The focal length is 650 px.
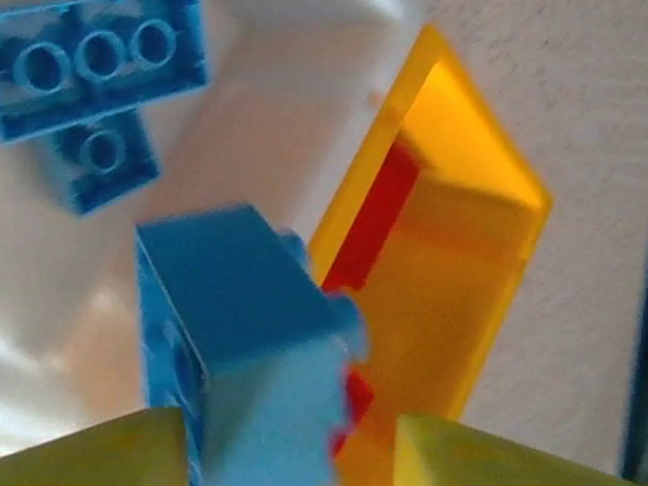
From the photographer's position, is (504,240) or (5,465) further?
(504,240)

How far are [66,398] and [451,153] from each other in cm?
17.4

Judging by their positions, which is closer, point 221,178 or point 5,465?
point 5,465

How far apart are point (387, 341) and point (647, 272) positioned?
0.395 meters

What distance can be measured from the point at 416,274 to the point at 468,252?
0.086 feet

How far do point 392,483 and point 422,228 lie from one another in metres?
0.113

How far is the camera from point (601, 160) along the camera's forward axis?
0.490m

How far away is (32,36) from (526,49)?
1.011 feet

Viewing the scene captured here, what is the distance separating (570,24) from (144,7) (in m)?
0.327

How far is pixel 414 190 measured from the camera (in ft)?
1.042

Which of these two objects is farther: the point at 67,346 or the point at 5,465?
the point at 67,346

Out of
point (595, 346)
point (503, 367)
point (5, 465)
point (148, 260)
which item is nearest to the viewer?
point (5, 465)

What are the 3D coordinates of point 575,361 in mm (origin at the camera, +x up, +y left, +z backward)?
(-92, -197, -530)

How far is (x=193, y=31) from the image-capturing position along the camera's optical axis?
190mm

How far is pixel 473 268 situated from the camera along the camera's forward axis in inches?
11.41

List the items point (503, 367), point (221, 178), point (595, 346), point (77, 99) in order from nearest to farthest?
point (77, 99) → point (221, 178) → point (503, 367) → point (595, 346)

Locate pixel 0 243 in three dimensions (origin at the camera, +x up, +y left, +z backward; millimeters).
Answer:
(0, 103, -202)

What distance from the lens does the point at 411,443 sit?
83 millimetres

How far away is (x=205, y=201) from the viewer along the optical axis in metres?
0.216

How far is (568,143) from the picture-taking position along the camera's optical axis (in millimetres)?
451

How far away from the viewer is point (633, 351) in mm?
614

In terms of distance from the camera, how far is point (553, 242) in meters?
0.465

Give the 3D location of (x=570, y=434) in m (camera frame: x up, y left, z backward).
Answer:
(-0.156, -0.200, -0.554)
